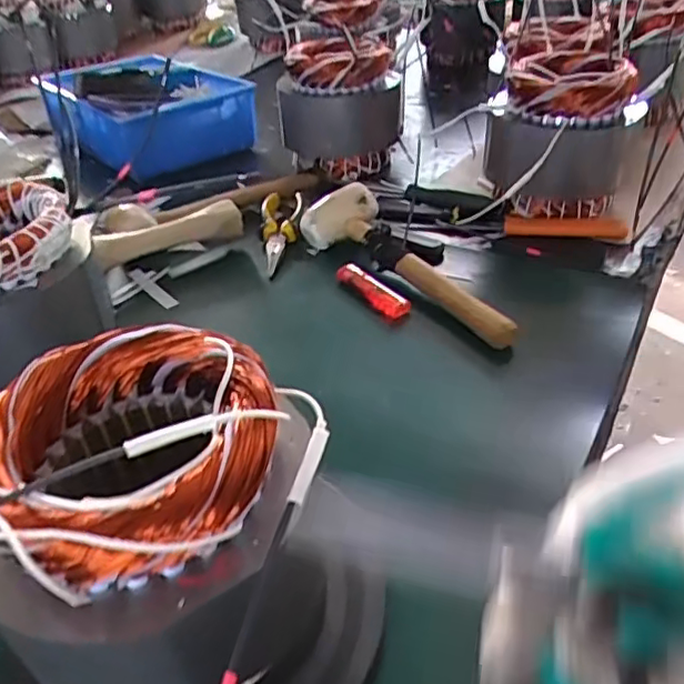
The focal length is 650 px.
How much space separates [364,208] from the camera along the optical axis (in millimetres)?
662

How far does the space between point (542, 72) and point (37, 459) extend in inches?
22.53

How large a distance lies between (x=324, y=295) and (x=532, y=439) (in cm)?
23.9

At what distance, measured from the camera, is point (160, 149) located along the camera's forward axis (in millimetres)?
905

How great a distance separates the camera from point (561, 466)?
0.42 metres

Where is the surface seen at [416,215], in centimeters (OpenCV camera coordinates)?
(8.3, -13.9, 71.8)

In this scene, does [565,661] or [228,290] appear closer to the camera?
[565,661]

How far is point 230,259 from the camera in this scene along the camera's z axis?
668mm

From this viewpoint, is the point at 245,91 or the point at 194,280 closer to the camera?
the point at 194,280

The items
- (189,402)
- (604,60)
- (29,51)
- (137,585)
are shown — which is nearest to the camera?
(137,585)

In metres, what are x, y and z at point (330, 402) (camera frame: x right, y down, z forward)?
(-0.009, 0.044, 0.475)

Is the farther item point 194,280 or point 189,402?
point 194,280

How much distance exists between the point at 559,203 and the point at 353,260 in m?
0.23

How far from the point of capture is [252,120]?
0.94 metres

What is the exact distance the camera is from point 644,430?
153.0cm

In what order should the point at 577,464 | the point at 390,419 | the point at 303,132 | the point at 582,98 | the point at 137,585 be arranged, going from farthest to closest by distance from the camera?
the point at 303,132, the point at 582,98, the point at 390,419, the point at 577,464, the point at 137,585

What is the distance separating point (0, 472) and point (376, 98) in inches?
26.18

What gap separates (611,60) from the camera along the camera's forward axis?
0.68 metres

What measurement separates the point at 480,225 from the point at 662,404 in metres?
1.14

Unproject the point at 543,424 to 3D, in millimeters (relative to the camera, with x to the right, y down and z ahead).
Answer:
(138, 57, 444)

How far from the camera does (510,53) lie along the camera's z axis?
2.612ft

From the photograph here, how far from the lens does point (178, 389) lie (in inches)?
12.57

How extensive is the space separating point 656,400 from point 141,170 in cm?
131.2
